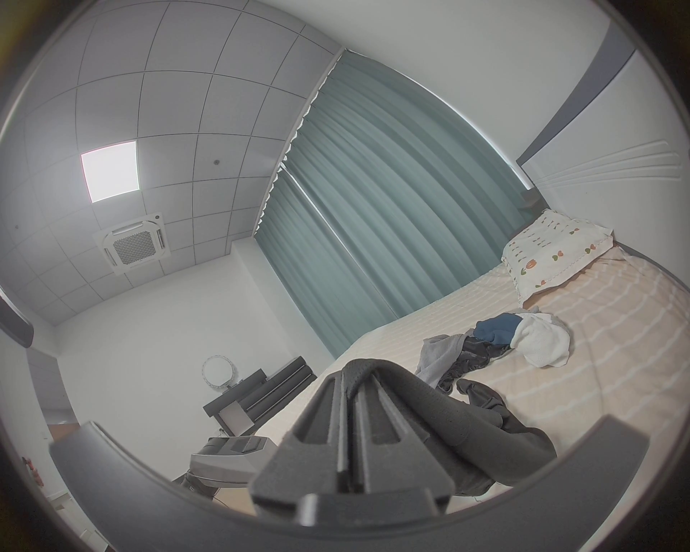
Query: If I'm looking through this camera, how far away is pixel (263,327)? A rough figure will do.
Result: 305 centimeters
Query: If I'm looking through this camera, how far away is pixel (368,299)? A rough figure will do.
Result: 220 centimeters
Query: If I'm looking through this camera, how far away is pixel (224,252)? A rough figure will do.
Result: 321 centimeters
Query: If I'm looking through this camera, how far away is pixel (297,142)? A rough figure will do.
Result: 203 centimeters
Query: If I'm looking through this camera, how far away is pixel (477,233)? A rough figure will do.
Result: 129 centimeters
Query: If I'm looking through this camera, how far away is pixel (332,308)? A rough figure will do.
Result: 267 centimeters
